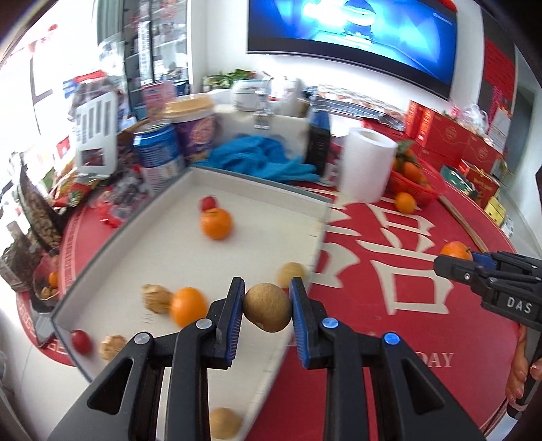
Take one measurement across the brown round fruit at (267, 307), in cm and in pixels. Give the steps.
True size ≈ 2.3 cm
Opposite edges: (256, 325), (281, 288)
Apparent size = sqrt((281 - 256)^2 + (325 - 288)^2) = 45 px
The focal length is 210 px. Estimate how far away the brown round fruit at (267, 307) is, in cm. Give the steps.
Depth = focal length * true size / apparent size = 210 * 2.3 / 45 = 10.7 cm
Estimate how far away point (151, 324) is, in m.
0.16
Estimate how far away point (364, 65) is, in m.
1.18
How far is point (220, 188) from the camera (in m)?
0.29
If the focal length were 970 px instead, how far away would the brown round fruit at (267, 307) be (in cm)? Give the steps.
Depth = focal length * true size / apparent size = 970 * 2.3 / 45 = 49.6 cm
